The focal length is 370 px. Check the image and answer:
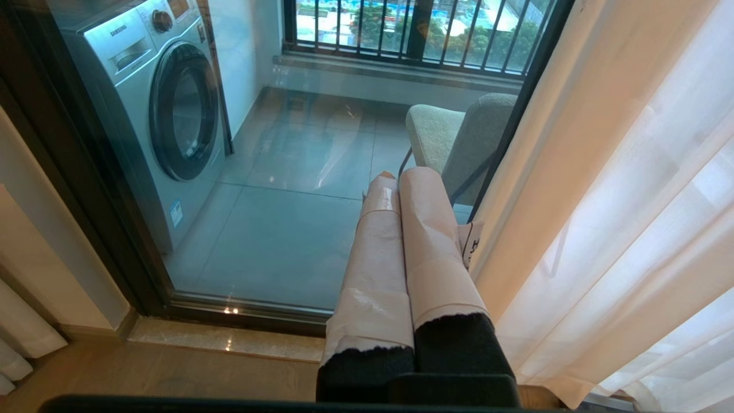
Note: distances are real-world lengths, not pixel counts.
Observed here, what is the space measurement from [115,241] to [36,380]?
55.7 cm

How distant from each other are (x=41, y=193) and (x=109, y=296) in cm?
42.1

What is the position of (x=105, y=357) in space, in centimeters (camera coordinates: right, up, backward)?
(-86.6, -48.8, -120.6)

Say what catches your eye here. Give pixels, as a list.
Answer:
- sheer curtain [620,218]

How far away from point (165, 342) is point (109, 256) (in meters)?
0.372

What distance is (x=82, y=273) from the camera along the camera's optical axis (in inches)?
40.10

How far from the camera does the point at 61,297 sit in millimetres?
1046

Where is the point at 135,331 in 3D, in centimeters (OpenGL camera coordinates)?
(-80.8, -42.6, -127.1)

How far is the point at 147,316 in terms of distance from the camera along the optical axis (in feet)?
4.291

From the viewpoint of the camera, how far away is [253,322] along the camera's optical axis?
1.284 metres

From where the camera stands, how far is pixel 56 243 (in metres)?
0.920

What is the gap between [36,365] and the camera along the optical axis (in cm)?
116.5

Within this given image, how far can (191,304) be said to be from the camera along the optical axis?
4.199 ft

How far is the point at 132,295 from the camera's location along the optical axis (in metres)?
1.211
